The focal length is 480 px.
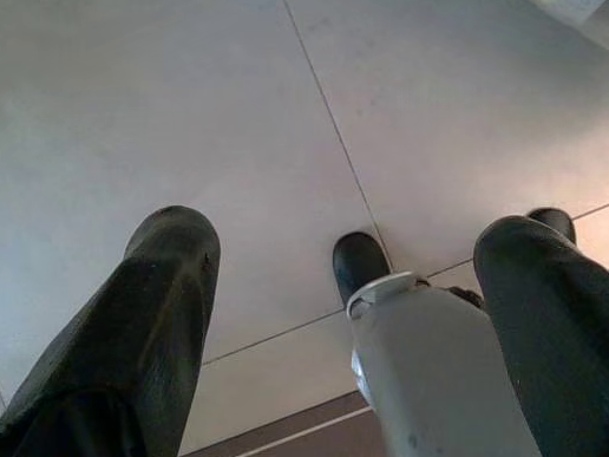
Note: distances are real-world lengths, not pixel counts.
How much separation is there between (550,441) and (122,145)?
65.0 centimetres

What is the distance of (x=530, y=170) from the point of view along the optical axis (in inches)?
24.05

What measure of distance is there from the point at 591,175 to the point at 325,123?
1.149ft

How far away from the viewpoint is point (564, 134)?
1.983 ft

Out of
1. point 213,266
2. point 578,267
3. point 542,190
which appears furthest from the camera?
point 542,190

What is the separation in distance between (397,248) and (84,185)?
425 millimetres

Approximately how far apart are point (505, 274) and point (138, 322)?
6.6cm

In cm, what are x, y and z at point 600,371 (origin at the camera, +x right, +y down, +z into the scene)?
(3.9, 1.9, 6.2)

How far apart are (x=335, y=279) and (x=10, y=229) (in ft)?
1.465

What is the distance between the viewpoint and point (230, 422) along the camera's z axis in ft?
2.182

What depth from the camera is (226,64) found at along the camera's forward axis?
0.627 metres

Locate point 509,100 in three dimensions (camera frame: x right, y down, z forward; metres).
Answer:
(0.263, -0.164, 0.607)

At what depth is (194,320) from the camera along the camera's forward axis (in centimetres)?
8.0

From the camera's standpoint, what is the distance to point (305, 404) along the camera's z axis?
2.151ft

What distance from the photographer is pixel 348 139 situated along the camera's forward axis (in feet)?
2.050

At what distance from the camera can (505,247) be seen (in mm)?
93

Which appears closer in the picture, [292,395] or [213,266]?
[213,266]

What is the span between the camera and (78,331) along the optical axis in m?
0.063

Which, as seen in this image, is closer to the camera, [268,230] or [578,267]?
[578,267]

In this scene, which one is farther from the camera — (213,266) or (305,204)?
(305,204)

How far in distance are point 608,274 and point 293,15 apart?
0.616m

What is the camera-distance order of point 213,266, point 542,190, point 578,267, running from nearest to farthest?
point 578,267, point 213,266, point 542,190

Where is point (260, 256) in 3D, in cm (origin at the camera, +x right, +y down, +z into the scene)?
(-5.8, 3.7, 64.5)
